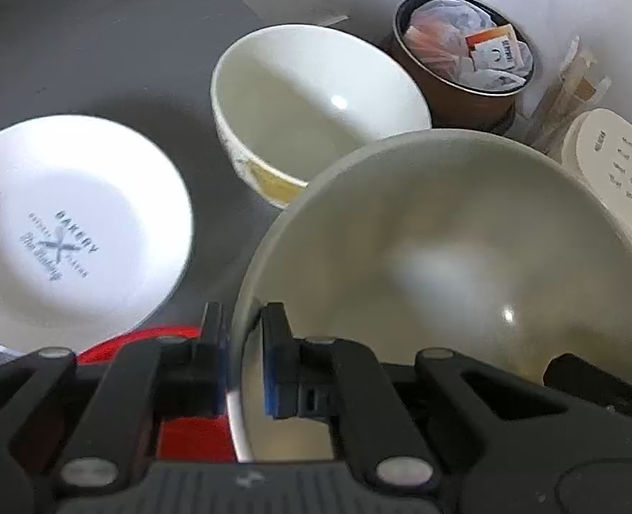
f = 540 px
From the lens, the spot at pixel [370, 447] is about 2.7 inches away.
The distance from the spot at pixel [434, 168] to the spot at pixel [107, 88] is 12.5 inches.
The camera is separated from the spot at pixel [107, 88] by 15.6 inches.
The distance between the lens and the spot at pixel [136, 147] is 13.4 inches.
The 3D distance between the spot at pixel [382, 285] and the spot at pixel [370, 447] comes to 5.1 inches.
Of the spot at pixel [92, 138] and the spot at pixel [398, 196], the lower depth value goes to the spot at pixel [398, 196].
